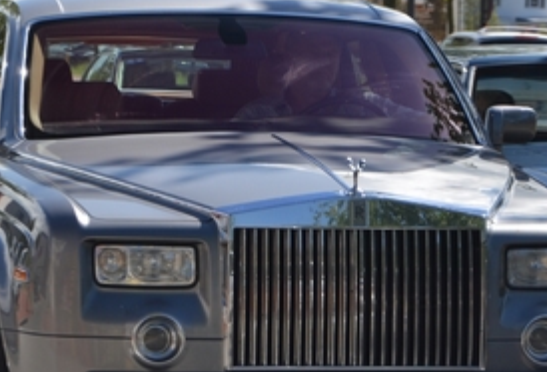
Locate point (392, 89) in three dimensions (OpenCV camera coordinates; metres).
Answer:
(0.42, -0.34, 8.15)

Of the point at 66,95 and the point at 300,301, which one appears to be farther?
the point at 66,95

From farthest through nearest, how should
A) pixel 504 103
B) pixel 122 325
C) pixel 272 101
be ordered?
pixel 504 103, pixel 272 101, pixel 122 325

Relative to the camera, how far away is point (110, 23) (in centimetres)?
818

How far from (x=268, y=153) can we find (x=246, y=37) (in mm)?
940

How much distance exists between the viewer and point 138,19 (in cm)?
814

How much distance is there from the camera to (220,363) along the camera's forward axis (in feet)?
20.9

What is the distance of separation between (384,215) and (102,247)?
79cm

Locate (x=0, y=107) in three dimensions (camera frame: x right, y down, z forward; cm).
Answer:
(-93, -27, 796)

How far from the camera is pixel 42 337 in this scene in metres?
6.42

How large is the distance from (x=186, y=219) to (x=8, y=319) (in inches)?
24.5

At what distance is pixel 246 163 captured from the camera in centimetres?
702

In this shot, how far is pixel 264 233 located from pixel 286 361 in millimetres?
359

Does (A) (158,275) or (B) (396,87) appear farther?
(B) (396,87)

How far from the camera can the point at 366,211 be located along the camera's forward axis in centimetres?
650

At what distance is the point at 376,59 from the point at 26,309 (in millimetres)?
2167

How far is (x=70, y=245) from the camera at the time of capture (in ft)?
20.9

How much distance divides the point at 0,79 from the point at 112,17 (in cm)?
45

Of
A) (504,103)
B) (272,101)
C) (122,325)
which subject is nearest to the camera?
(122,325)

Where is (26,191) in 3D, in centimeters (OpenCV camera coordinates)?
(-73, 1, 682)

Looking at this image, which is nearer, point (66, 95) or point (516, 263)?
point (516, 263)

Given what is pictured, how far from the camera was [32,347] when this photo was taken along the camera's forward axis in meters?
6.45

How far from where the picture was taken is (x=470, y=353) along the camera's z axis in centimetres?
649
